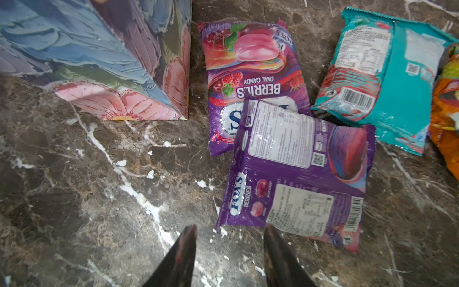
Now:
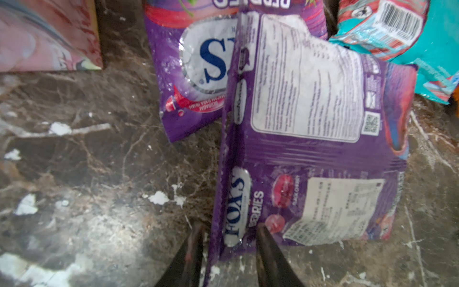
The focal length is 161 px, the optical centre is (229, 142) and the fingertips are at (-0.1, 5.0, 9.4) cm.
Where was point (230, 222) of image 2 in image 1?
[234, 200]
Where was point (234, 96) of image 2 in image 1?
[242, 137]
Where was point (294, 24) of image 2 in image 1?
[282, 101]
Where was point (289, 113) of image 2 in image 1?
[268, 148]
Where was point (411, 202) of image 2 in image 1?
[392, 233]
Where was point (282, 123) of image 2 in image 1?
[264, 153]
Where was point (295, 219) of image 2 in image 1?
[269, 207]
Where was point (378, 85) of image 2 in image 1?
[325, 138]
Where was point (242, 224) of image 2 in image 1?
[239, 203]
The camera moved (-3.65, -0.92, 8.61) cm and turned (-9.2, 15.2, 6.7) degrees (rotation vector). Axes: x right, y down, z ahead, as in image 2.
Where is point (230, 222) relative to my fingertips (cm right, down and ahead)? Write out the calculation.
Same point in image 1: (234, 200)
Lens distortion: small
With the camera's turn undone = (234, 200) rotated by (9.2, -15.2, -6.7) degrees = (197, 175)
Disparity in y = 175 - 222 = -47 px
Pixels from centre = 175 - 142 = 33 px
Depth = (focal length * move down - pixels from centre * move ahead) / disparity = (161 * (-0.92) - 33 * 8.61) / (-47) = (-148.12 - 284.13) / (-47) = -432.25 / (-47) = 9.2 cm
Right of the camera ~ 0.1 cm
Down from the camera ~ 4.3 cm
From the fingertips = (right, down, depth) - fingertips = (0.1, 4.3, 9.2) - (-0.1, 5.0, 9.4) = (0.2, -0.7, -0.2) cm
If I closed now, would that point be between the fingertips? yes
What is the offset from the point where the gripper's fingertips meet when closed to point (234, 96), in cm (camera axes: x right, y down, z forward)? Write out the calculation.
Same point in image 1: (242, 137)
Lens distortion: small
With the camera's turn undone = (242, 137) rotated by (9.2, -15.2, -6.7) degrees = (196, 111)
Disparity in x = 196 - 234 = -38 px
Pixels from centre = 196 - 229 = -33 px
Depth = (focal length * move right - pixels from centre * move ahead) / disparity = (161 * (-3.65) - (-33) * 8.61) / (-38) = (-587.65 - (-284.13)) / (-38) = -303.52 / (-38) = 8.0 cm
Right of the camera ~ 0.3 cm
Down from the camera ~ -2.1 cm
From the fingertips = (right, down, depth) - fingertips = (0.3, -2.1, 8.0) - (-0.1, 5.0, 9.4) = (0.4, -7.1, -1.4) cm
If I closed now, would that point be between the fingertips? no
